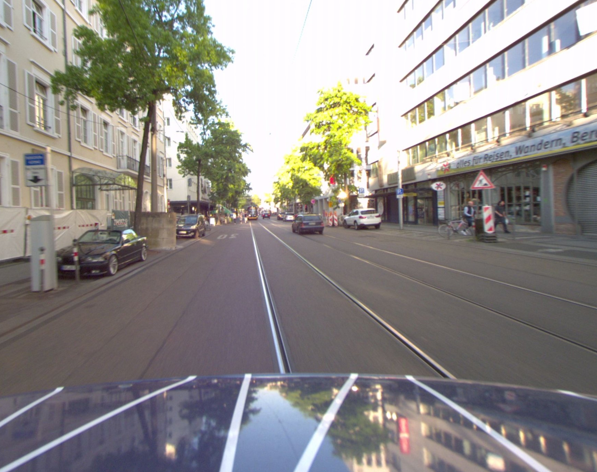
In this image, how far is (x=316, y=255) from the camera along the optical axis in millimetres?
12105

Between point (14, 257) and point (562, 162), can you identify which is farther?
point (562, 162)

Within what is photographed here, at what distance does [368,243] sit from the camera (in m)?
16.0

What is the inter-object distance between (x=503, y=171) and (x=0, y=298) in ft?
84.6

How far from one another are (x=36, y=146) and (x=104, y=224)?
573 centimetres

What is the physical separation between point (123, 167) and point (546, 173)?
25.1 meters

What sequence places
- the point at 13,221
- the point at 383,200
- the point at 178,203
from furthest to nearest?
the point at 178,203 → the point at 383,200 → the point at 13,221

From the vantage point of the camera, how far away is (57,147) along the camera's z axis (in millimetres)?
13185

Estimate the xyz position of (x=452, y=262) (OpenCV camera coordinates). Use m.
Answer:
(4.48, 0.76, 10.37)

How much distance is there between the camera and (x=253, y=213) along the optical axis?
7503 cm

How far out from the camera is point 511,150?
1805cm

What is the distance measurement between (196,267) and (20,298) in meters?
4.75

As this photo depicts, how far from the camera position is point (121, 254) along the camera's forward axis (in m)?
8.87

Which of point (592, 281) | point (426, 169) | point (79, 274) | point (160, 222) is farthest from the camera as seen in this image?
point (426, 169)

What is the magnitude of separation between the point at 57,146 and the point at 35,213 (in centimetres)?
470

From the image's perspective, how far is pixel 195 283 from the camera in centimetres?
753

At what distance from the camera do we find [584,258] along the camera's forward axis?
1098 cm

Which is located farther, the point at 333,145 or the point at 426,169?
the point at 333,145

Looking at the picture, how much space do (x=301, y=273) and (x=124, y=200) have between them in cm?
1879

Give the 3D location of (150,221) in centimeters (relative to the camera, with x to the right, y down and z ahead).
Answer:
(-736, -68, 1443)

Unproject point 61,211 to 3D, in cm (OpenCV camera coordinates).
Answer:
(-1142, -113, 1343)

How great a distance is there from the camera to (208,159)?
90.3 ft
